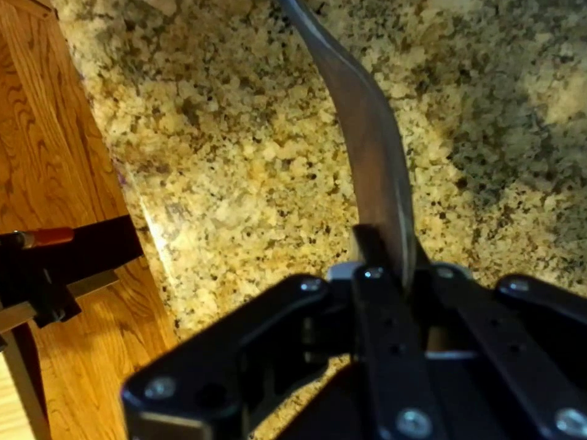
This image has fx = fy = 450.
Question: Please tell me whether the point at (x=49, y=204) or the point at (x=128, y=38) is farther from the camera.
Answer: point at (x=49, y=204)

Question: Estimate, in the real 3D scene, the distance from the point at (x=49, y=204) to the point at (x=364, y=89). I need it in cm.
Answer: 137.4

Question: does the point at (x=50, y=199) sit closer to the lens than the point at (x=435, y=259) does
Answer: no

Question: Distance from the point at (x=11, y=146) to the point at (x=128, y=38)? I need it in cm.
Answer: 118.5

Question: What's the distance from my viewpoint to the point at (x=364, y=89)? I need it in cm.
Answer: 14.9

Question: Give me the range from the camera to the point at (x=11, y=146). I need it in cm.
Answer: 129.8

